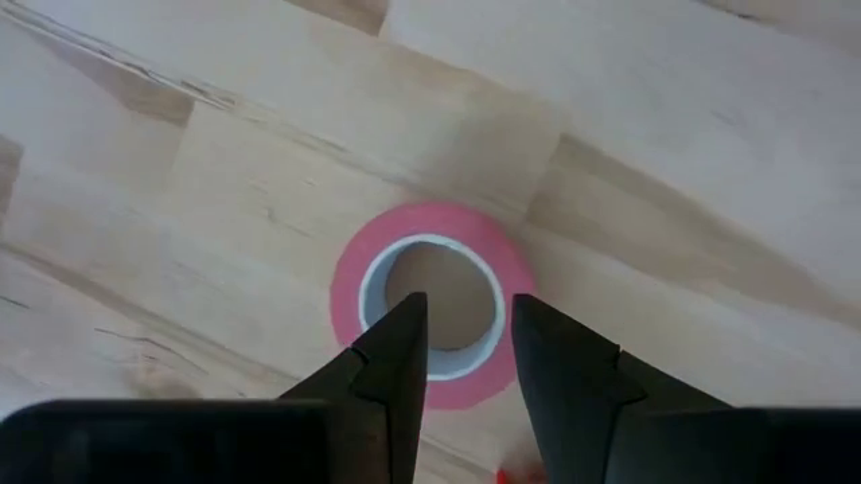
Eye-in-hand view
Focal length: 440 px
the tape roll depth from viewpoint: 12.5 centimeters.
in-hand camera vertical offset from the tool axis to the tape roll: 2.1 centimeters down.
